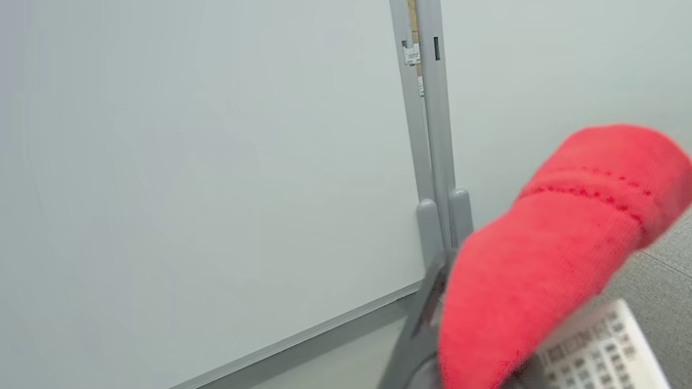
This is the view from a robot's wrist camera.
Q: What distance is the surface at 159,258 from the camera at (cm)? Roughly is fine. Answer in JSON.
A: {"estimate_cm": 69}
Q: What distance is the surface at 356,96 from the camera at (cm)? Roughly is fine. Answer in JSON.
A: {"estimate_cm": 73}
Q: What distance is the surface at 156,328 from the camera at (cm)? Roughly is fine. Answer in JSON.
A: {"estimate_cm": 72}
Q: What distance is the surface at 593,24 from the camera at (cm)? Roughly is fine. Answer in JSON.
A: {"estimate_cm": 84}
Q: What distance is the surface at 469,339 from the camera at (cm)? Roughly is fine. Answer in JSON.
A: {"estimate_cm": 7}
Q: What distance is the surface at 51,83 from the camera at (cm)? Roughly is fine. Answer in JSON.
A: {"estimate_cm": 60}
